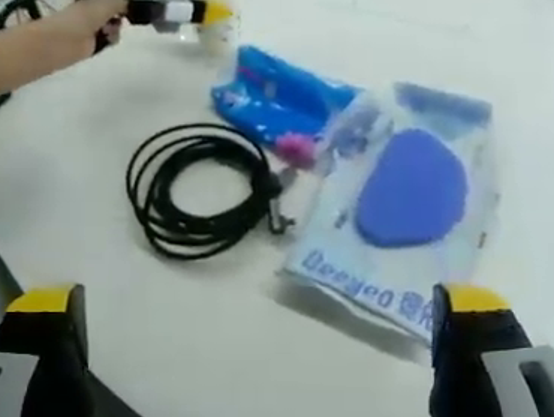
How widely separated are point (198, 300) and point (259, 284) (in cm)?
4.0

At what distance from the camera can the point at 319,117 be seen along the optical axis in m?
0.252

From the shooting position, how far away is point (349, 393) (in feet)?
0.498

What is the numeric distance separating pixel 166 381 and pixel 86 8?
0.293 metres

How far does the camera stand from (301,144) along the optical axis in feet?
0.784

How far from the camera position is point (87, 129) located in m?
0.295

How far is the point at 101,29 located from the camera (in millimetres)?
233

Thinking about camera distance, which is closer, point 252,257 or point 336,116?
point 252,257

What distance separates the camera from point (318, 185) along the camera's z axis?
23.3 cm

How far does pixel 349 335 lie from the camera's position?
172 mm

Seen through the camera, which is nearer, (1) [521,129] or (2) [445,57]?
(1) [521,129]

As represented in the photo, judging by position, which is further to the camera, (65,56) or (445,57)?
(445,57)

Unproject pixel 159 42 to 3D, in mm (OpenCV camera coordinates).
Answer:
(-175, -242, 401)

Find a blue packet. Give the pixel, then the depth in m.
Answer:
[280,96], 0.270 m

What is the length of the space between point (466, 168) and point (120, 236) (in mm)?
267

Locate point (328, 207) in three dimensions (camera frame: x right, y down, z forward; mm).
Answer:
(34, 0, 210)

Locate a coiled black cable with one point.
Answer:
(198, 186)

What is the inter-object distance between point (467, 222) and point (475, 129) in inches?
3.70

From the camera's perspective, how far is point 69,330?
71 mm
